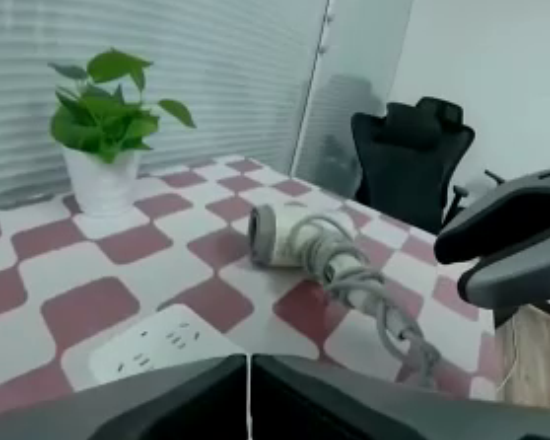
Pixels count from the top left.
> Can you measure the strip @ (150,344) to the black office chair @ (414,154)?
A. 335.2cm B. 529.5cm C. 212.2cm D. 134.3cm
D
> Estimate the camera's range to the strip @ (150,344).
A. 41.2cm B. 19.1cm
B
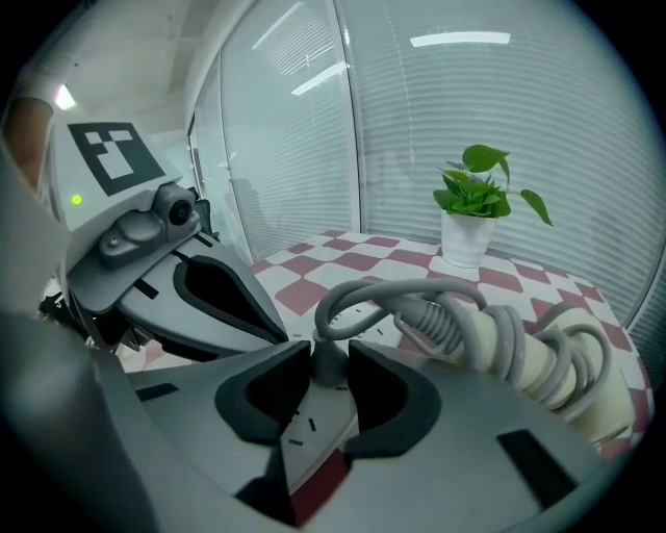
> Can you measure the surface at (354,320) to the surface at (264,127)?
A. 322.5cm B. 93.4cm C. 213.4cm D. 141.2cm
B
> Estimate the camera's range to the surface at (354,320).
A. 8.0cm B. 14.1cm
B
